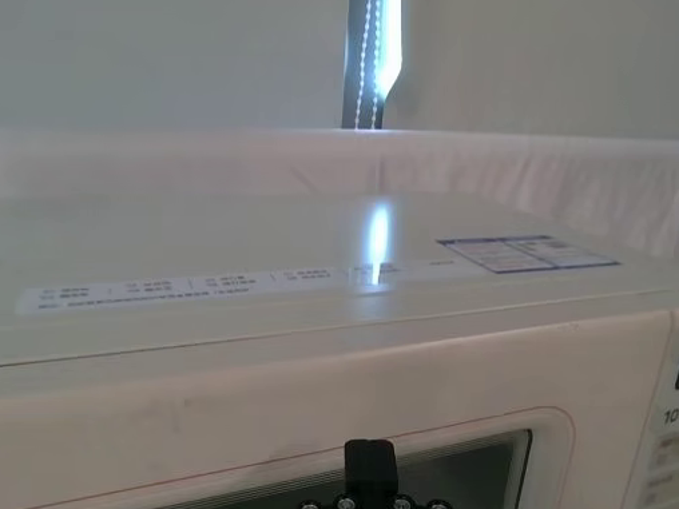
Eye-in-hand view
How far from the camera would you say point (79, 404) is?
It's 15.7 cm away.
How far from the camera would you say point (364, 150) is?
It's 53.9 cm away.
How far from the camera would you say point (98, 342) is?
It's 18.1 cm away.
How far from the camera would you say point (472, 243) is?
It's 34.2 cm away.
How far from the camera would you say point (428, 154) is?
It's 57.2 cm away.
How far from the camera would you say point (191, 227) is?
It's 34.3 cm away.
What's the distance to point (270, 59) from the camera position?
Close to 71.0 cm.
